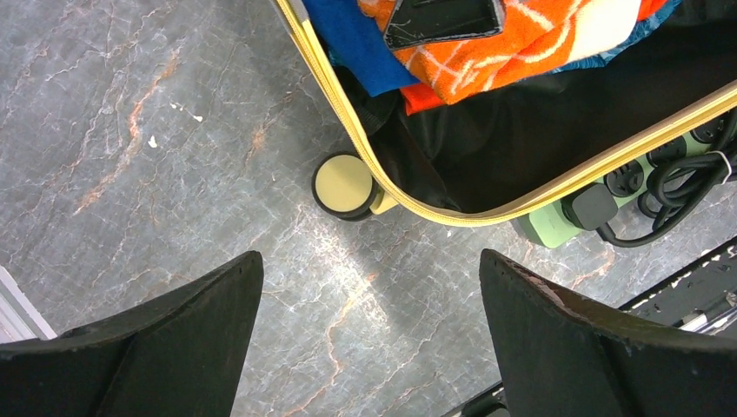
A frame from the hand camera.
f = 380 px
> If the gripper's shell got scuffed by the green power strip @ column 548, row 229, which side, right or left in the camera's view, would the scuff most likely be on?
right
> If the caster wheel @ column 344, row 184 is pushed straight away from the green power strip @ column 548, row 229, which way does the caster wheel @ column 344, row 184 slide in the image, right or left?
left
